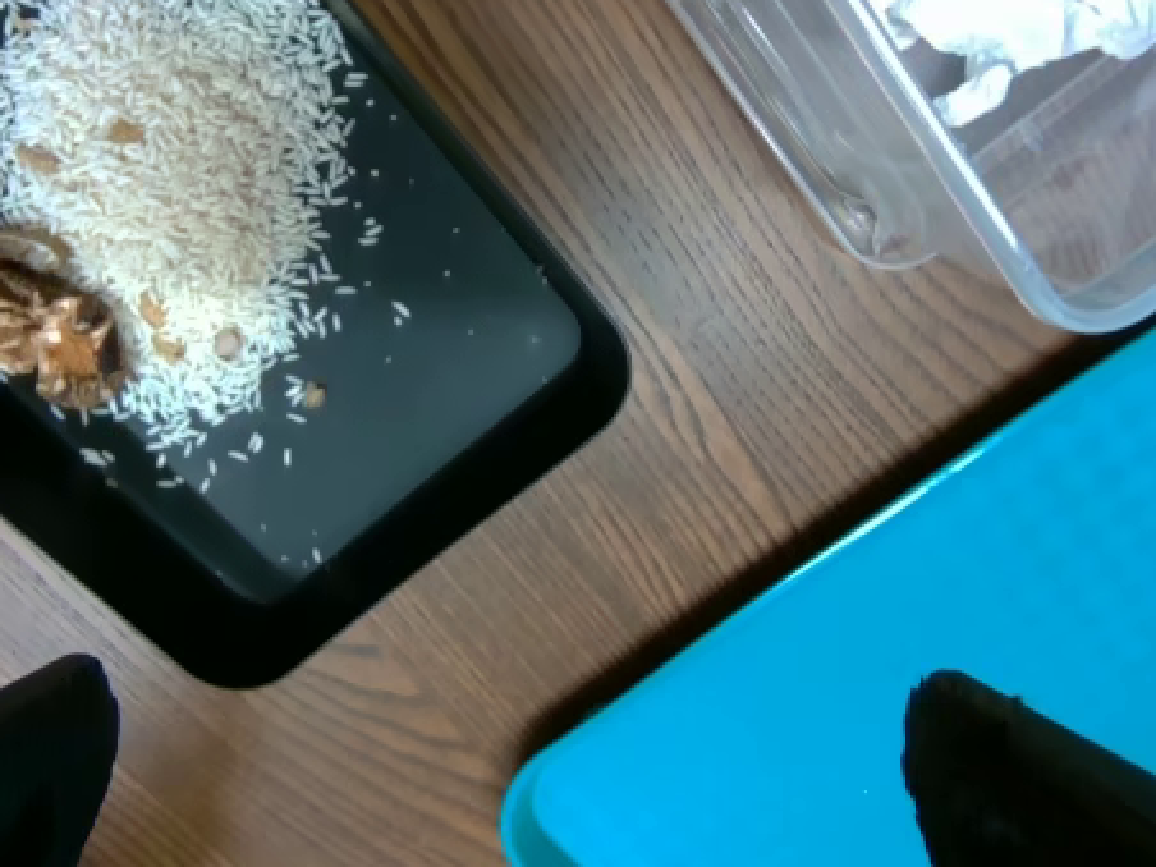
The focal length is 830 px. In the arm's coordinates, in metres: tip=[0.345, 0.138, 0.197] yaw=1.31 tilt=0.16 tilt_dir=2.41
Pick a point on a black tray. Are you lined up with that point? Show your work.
Black tray: at (474, 392)
Where the gripper would land: (472, 326)
Gap right in the picture ~ 0.000 m
Gap up in the picture ~ -0.024 m
Picture right, in the arm's axes = (cos(yaw), sin(yaw)) = (cos(1.31), sin(1.31)) = (0.258, 0.966)
Picture up, in the arm's axes = (-sin(yaw), cos(yaw)) = (-0.966, 0.258)
Move = gap right * picture right + gap up * picture up = 0.000 * (0.258, 0.966) + (-0.024) * (-0.966, 0.258) = (0.023, -0.006) m
Target = tip + move = (0.345, 0.138) + (0.023, -0.006) = (0.368, 0.132) m
Length of the move = sqrt(0.023**2 + (-0.006)**2) = 0.024 m
Lined up (within 0.02 m)? 0.024 >= 0.02, so no
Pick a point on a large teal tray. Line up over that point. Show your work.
Large teal tray: at (1093, 571)
Where the gripper would land: (472, 326)
Gap right in the picture ~ 0.251 m
Gap up in the picture ~ -0.102 m
Picture right, in the arm's axes = (cos(yaw), sin(yaw)) = (cos(1.31), sin(1.31)) = (0.258, 0.966)
Picture up, in the arm's axes = (-sin(yaw), cos(yaw)) = (-0.966, 0.258)
Move = gap right * picture right + gap up * picture up = 0.251 * (0.258, 0.966) + (-0.102) * (-0.966, 0.258) = (0.163, 0.216) m
Target = tip + move = (0.345, 0.138) + (0.163, 0.216) = (0.508, 0.354) m
Length of the move = sqrt(0.163**2 + 0.216**2) = 0.271 m
Already lined up (within 0.02 m)? 0.271 >= 0.02, so no
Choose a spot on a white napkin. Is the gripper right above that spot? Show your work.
White napkin: at (1008, 6)
Where the gripper would land: (472, 326)
Gap right in the picture ~ 0.146 m
Gap up in the picture ~ 0.099 m
Picture right, in the arm's axes = (cos(yaw), sin(yaw)) = (cos(1.31), sin(1.31)) = (0.258, 0.966)
Picture up, in the arm's axes = (-sin(yaw), cos(yaw)) = (-0.966, 0.258)
Move = gap right * picture right + gap up * picture up = 0.146 * (0.258, 0.966) + 0.099 * (-0.966, 0.258) = (-0.058, 0.167) m
Target = tip + move = (0.345, 0.138) + (-0.058, 0.167) = (0.287, 0.305) m
Length of the move = sqrt((-0.058)**2 + 0.167**2) = 0.177 m
Lined up (within 0.02 m)? 0.177 >= 0.02, so no
